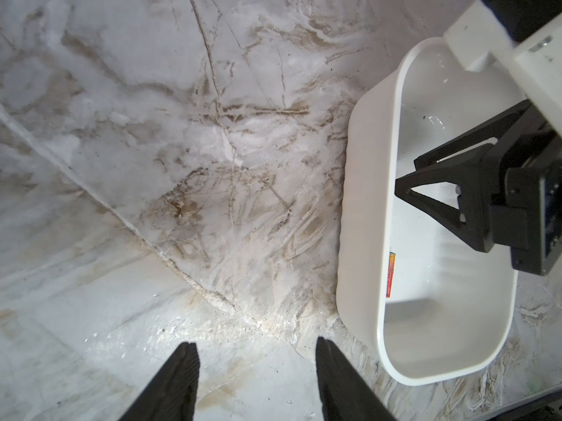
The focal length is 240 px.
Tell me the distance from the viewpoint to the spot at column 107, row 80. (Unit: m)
I'd say 0.153 meters.
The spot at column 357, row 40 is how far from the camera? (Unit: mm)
It's 244 millimeters away.
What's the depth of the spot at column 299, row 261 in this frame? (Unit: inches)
Close to 8.6 inches.
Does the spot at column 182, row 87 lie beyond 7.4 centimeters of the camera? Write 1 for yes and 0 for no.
1
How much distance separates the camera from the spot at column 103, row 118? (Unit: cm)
I'd estimate 15.2 centimeters.
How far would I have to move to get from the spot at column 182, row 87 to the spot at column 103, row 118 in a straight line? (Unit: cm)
Somewhere around 5.8 centimeters.
